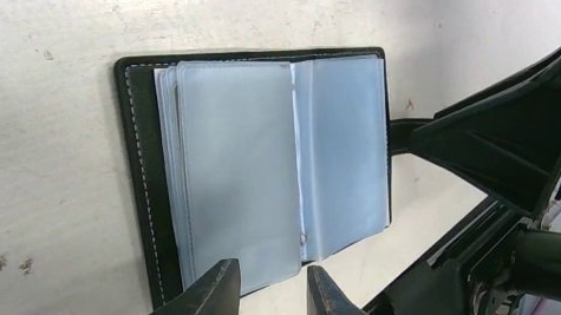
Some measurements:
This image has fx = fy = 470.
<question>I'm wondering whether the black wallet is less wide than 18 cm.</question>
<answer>Yes.</answer>
